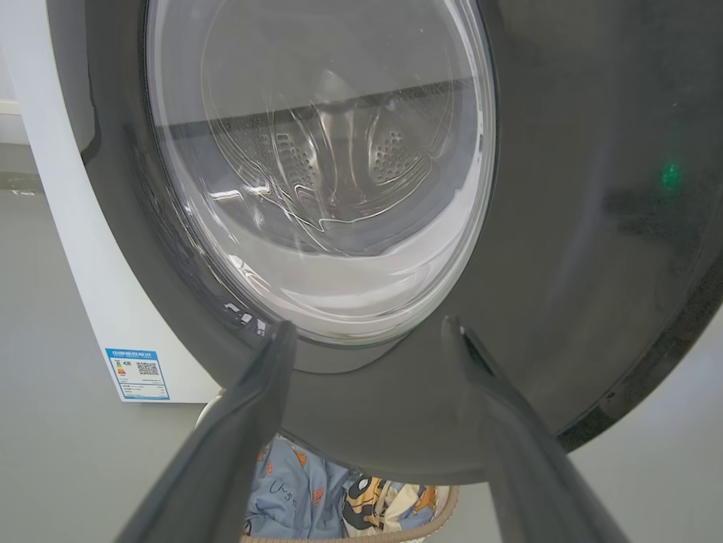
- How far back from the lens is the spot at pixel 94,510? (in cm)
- 44.7 cm
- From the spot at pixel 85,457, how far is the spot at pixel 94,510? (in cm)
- 7.9 cm
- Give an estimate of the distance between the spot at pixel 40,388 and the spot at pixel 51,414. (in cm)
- 6.4 cm
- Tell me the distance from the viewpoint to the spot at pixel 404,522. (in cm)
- 40.5 cm
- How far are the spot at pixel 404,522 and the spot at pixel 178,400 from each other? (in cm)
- 35.9 cm
